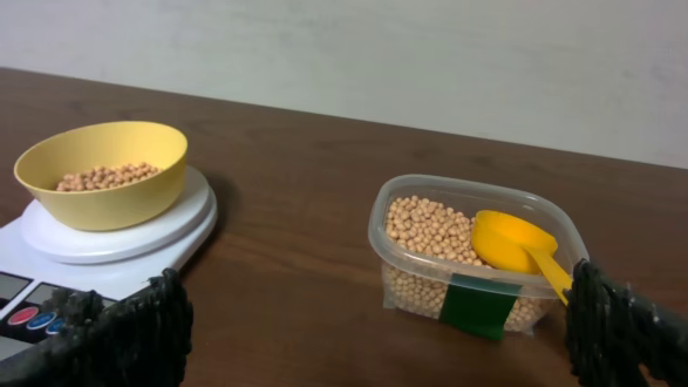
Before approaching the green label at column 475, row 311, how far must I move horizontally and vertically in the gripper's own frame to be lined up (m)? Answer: 0.074 metres right, then 0.131 metres down
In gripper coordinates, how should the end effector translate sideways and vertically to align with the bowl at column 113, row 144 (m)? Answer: 0.238 metres left, then 0.048 metres down
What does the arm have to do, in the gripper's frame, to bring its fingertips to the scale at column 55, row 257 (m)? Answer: 0.238 metres left, then 0.103 metres down, then 0.157 metres forward
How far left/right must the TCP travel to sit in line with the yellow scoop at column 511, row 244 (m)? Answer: 0.099 metres right
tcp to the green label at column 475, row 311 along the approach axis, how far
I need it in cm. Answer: ~13.5 centimetres
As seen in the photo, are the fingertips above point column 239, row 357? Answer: yes
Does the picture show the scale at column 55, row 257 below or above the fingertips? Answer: above
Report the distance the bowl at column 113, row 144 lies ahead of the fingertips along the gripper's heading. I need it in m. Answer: ~0.252 metres
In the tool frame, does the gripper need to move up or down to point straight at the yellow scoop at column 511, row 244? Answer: down
